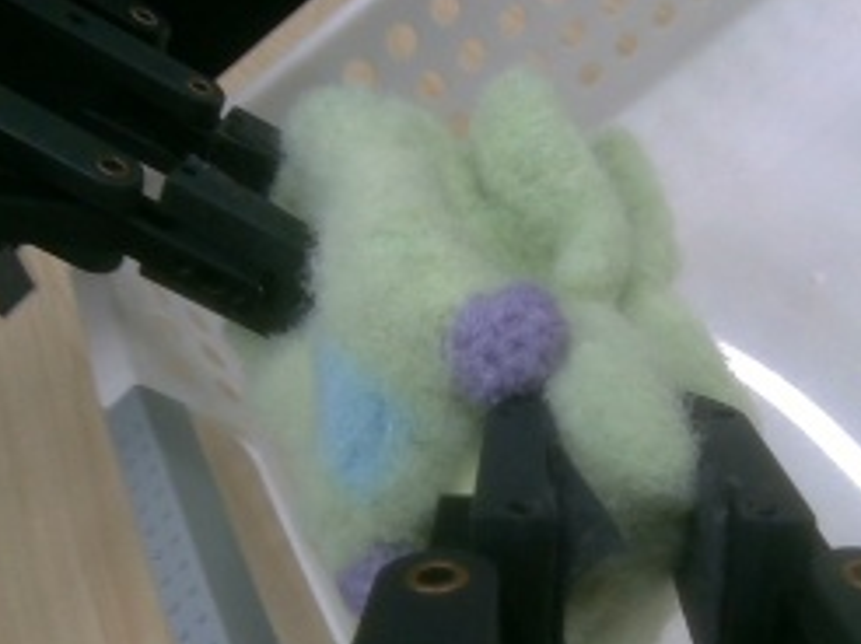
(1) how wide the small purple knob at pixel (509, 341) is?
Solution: 0.6 inches
